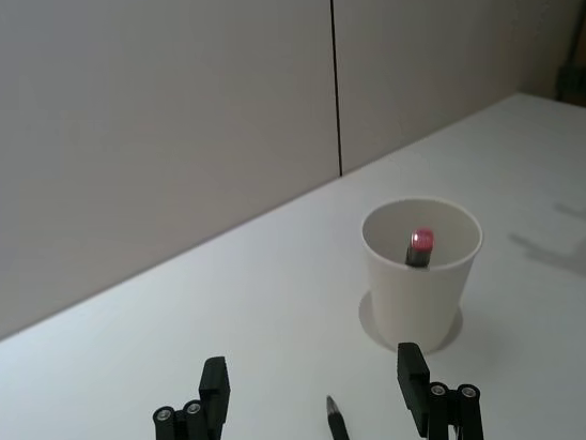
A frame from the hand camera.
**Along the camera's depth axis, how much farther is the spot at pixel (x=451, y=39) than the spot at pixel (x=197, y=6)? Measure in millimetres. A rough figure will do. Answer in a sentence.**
The spot at pixel (x=451, y=39) sits deeper in the scene than the spot at pixel (x=197, y=6), by 210 millimeters.

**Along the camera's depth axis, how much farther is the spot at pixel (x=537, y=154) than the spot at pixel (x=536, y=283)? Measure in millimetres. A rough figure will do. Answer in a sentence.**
The spot at pixel (x=537, y=154) sits deeper in the scene than the spot at pixel (x=536, y=283), by 226 millimeters.

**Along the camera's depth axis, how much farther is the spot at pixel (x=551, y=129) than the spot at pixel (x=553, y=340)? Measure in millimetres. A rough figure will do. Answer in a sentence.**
The spot at pixel (x=551, y=129) sits deeper in the scene than the spot at pixel (x=553, y=340), by 360 millimeters.

